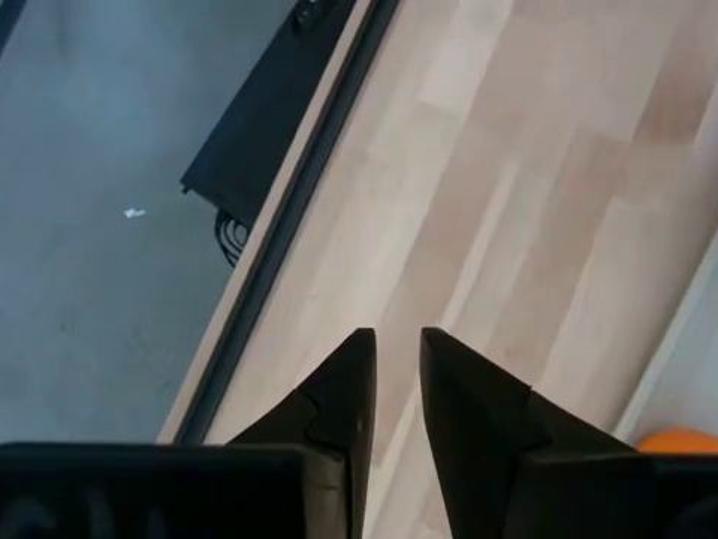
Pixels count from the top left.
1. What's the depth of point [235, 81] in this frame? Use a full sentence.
The depth of point [235, 81] is 1.47 m.
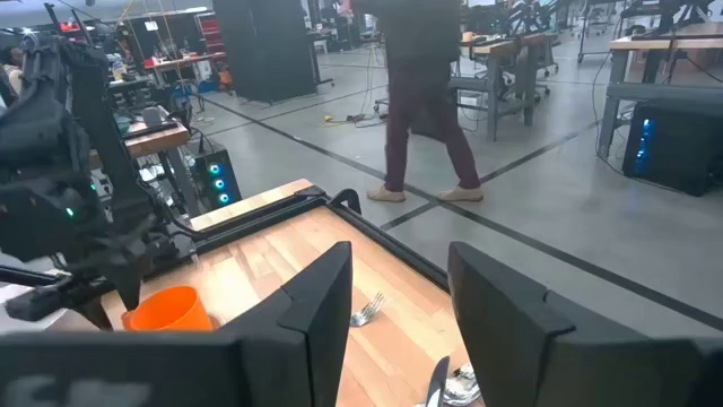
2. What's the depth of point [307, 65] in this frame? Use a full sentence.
The depth of point [307, 65] is 5.76 m.
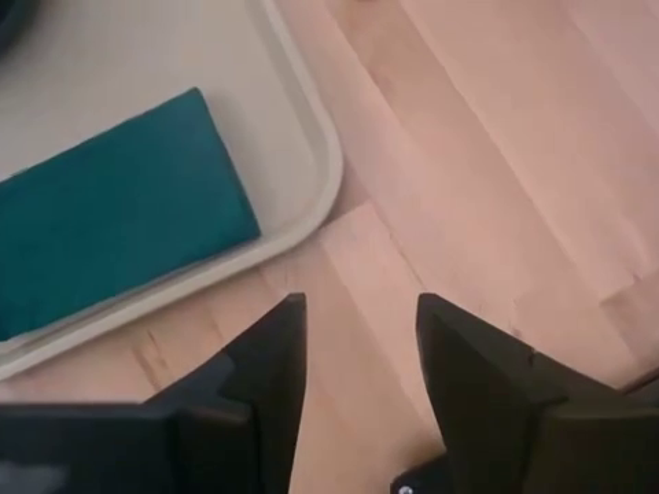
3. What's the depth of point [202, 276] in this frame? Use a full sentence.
The depth of point [202, 276] is 0.30 m.
